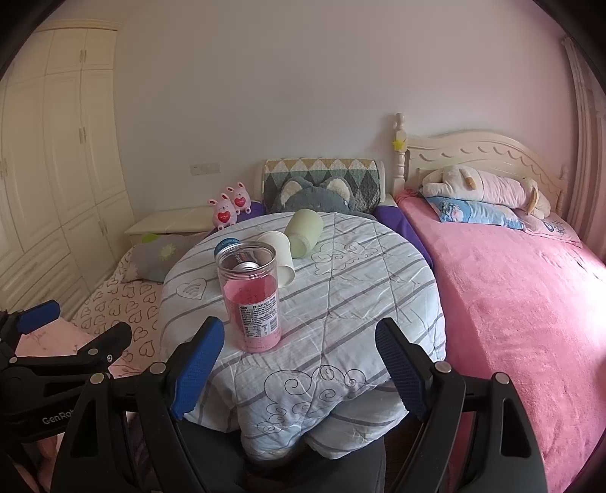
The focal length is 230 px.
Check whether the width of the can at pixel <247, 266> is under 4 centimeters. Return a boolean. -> False
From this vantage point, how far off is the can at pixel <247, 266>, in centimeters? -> Roughly 25.3 centimeters
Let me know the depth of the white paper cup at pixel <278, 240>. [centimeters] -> Roughly 42.3 centimeters
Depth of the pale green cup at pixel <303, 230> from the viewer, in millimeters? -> Roughly 464 millimeters
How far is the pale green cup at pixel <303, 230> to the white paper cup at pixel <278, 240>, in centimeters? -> Roughly 6.6 centimeters
